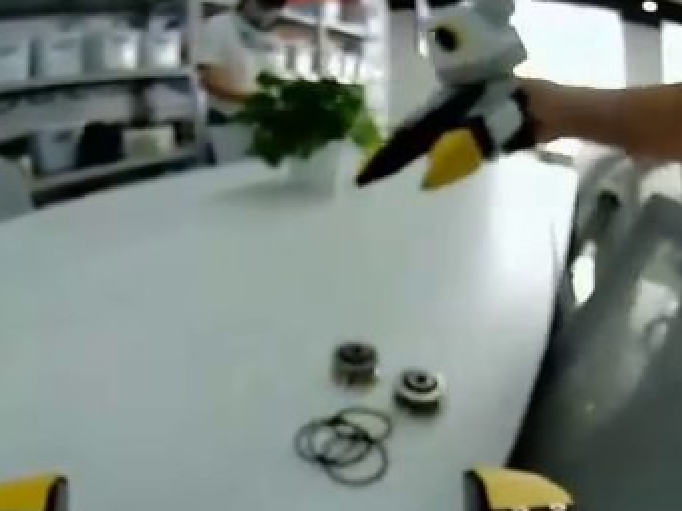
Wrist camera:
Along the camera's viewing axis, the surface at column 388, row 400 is 31.9cm out.
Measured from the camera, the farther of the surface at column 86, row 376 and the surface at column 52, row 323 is the surface at column 52, row 323.
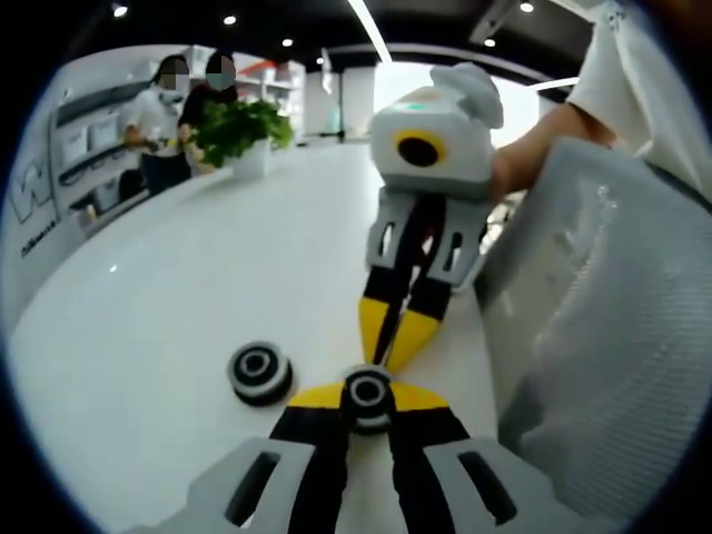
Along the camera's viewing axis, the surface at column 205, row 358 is 14.7cm out.
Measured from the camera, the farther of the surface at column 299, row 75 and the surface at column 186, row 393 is the surface at column 299, row 75.
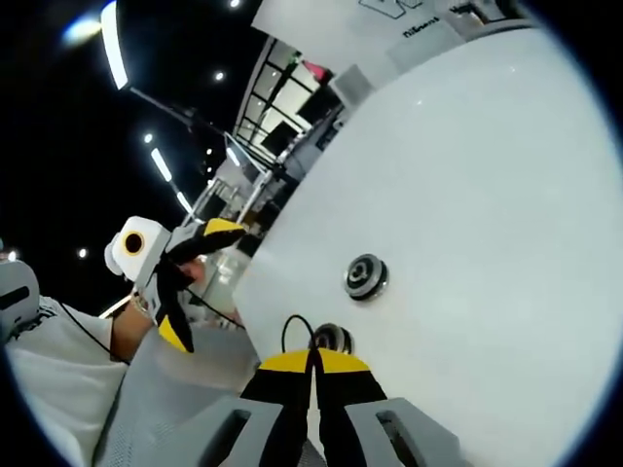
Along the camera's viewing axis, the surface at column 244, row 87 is 276.9cm out.
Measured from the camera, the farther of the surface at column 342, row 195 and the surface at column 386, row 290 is the surface at column 342, row 195.
